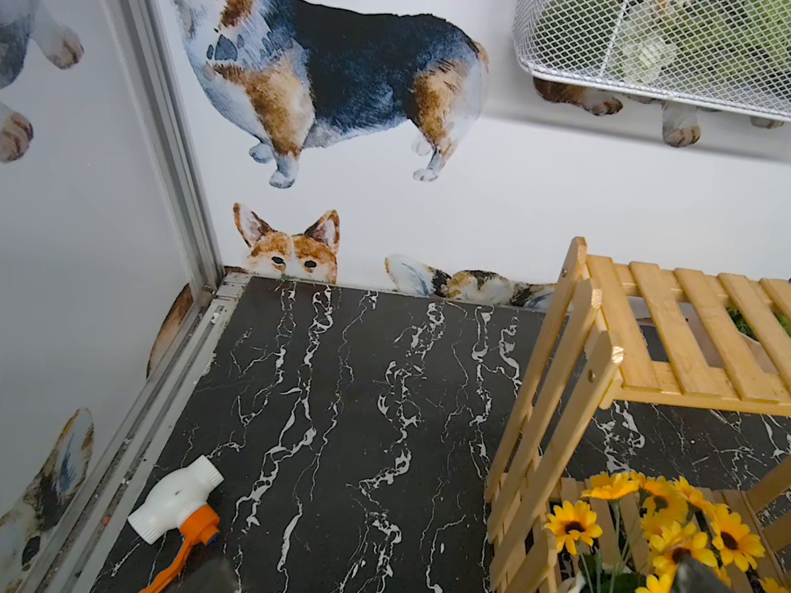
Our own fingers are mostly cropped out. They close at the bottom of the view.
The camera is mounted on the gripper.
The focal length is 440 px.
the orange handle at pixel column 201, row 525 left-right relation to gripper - Left.
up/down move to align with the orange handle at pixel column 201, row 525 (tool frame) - Down by 22.2 cm.
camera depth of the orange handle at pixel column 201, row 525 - 38.1 cm.
